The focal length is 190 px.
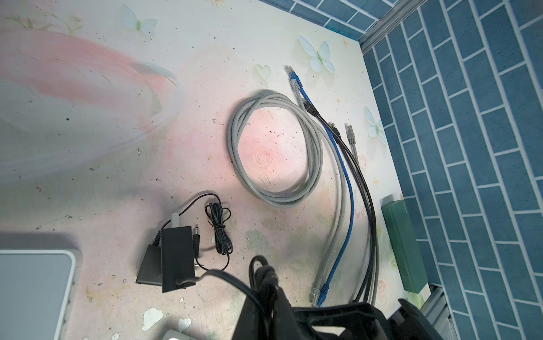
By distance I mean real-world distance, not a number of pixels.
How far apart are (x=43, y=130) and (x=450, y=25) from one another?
0.796 m

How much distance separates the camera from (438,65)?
1.616 feet

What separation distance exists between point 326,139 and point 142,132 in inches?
12.87

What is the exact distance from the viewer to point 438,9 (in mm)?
480

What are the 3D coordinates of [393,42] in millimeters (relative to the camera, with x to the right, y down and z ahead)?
(386, -401, 568)

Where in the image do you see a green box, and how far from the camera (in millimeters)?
[403, 244], 451 millimeters

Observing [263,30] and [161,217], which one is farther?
[263,30]

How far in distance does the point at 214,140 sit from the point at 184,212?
0.106 metres

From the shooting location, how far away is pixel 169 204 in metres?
0.236

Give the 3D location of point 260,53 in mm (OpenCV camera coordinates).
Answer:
(-8, -236, 363)

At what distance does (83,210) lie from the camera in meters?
0.194

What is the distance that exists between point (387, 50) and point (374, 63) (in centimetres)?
4.2

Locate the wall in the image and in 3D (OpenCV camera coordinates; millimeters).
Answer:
(470, 147), at (504, -88, 464)

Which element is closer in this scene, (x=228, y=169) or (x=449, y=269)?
(x=228, y=169)

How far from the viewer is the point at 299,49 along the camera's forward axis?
0.426 meters

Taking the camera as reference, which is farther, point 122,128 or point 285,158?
point 285,158

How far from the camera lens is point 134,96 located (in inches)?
9.42

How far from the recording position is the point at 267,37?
38.1 centimetres

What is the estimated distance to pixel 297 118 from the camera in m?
0.382
